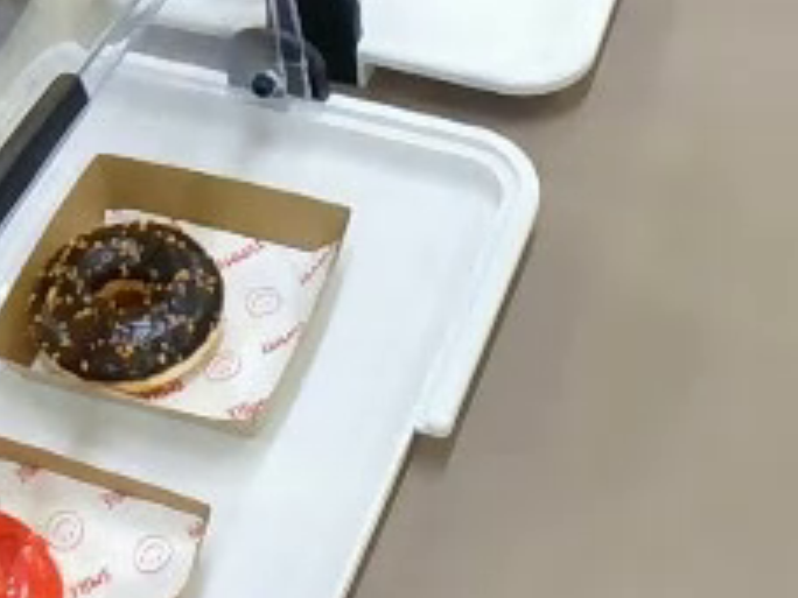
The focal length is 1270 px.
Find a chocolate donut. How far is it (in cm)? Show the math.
Pixel: (127, 302)
Opposite edges: (33, 305), (222, 305)
Size in pixels = 222 - 33 = 189 px
Actual size: about 9.2 cm
Distance from the camera = focal length * actual size / size in pixels = 1270 * 9.2 / 189 = 61.8 cm
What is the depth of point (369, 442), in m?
0.57
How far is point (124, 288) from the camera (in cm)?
59.9
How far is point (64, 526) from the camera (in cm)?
54.5
